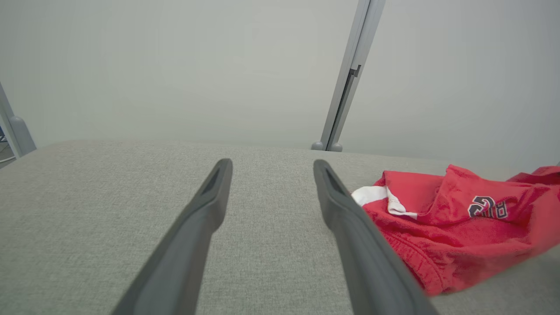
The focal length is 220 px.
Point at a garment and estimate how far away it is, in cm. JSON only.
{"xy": [465, 224], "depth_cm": 21.9}
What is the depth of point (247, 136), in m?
0.71
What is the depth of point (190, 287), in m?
0.06
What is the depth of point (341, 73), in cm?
63.3
